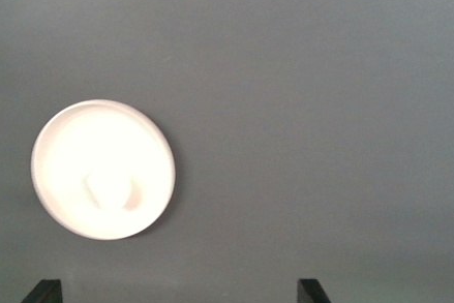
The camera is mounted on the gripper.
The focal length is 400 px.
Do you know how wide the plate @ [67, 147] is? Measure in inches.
8.1 inches
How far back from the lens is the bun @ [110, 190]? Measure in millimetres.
567 millimetres
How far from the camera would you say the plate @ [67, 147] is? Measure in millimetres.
567 millimetres
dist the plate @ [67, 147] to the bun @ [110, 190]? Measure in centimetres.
8.6 centimetres
